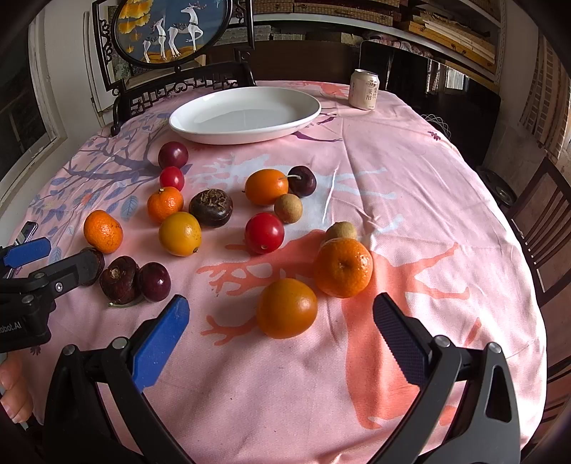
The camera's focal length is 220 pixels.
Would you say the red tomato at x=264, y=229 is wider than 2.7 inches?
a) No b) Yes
a

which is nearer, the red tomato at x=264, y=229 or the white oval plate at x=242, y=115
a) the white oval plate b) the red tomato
b

